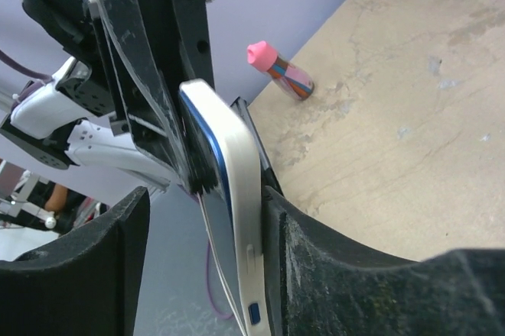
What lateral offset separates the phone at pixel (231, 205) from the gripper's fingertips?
right by 0.4 inches
